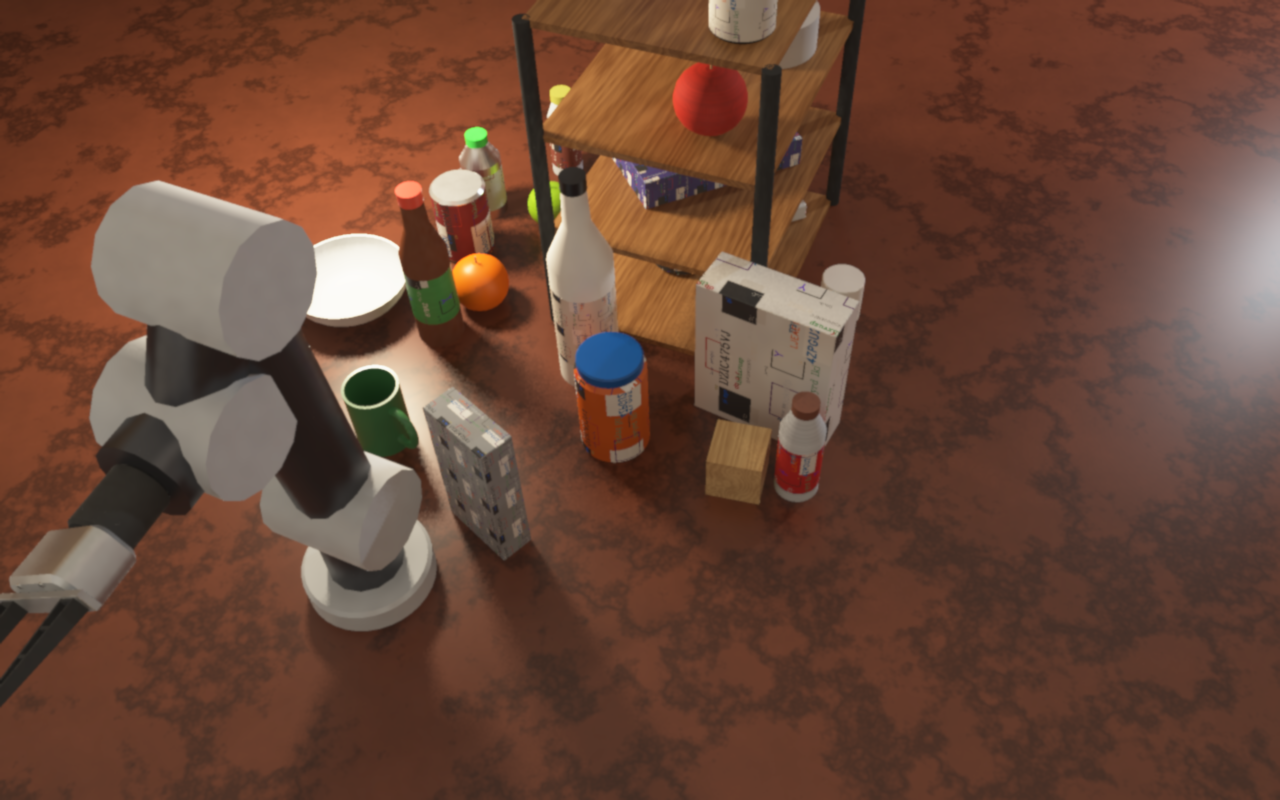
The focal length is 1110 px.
<question>How far is the jar seen at (612, 396) from where the picture was taken (m)? Roughly is fine.</question>
<answer>Depth: 1.2 m.</answer>
<question>Would the surface at (610, 296) be more than 0.61 m from the camera in this shot?</question>
<answer>Yes</answer>
<question>The surface at (376, 291) and the mug seen at (381, 420): which of them is farther from the lens?</question>
<answer>Farther: the surface at (376, 291)</answer>
<question>Checking: how far is the bottle seen at (800, 449) from my camera right now (m)? Roughly is fine.</question>
<answer>Roughly 1.2 m.</answer>
<question>Using depth, how far is the bottle seen at (800, 449) from the surface at (610, 296) (m)? Roughly is fine.</question>
<answer>Roughly 0.3 m in a straight line.</answer>
<question>Is the surface at (197, 20) at less than 4 m from the camera?</question>
<answer>Yes</answer>
<question>Pick the farther one: the surface at (364, 259) or the block seen at (738, 461).</question>
<answer>The surface at (364, 259) sits farther back.</answer>
<question>What's the z-distance of the surface at (853, 387) from the camera (m)? Roughly is fine.</question>
<answer>Roughly 1.4 m from the viewpoint.</answer>
